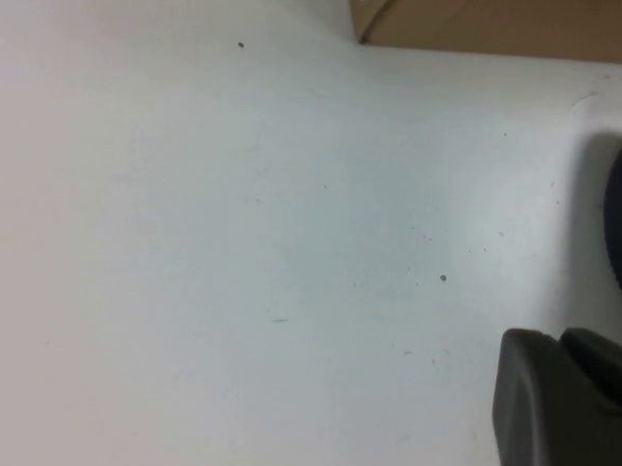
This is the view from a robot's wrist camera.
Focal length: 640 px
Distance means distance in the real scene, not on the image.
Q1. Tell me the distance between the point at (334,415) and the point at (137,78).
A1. Approximately 18.9cm

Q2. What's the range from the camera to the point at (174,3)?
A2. Approximately 32.8cm

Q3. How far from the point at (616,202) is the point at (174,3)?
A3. Approximately 26.8cm

